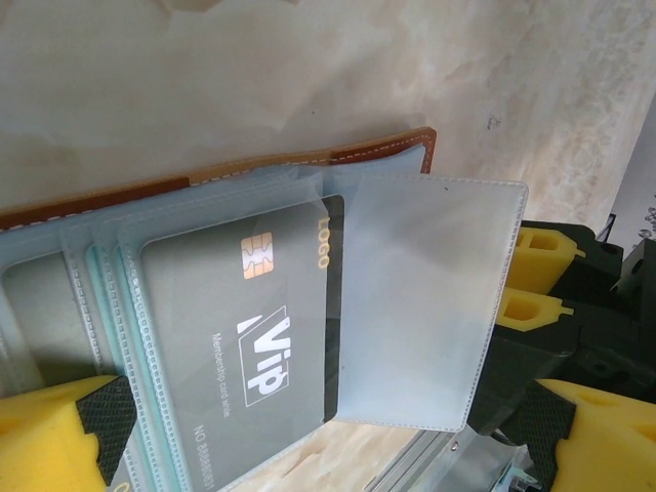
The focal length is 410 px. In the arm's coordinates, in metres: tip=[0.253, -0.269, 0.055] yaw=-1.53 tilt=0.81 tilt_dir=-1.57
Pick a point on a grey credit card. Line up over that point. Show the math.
Grey credit card: pixel (244, 291)
Where the gripper would land: (254, 343)
Gap right in the image ≈ 0.000 m
Gap up in the image ≈ 0.016 m
Image right, in the arm's axes = (cos(yaw), sin(yaw)) = (cos(-1.53), sin(-1.53)) = (0.041, -0.999)
Image up, in the arm's axes = (-sin(yaw), cos(yaw)) = (0.999, 0.041)
Move = gap right × image right + gap up × image up = 0.000 × (0.041, -0.999) + 0.016 × (0.999, 0.041) = (0.016, 0.001) m
New position = tip + move = (0.253, -0.269) + (0.016, 0.001) = (0.269, -0.268) m
Distance to move = √(0.016² + 0.001²) = 0.016 m
Already lined up (within 0.02 m)? 0.016 < 0.02, so yes
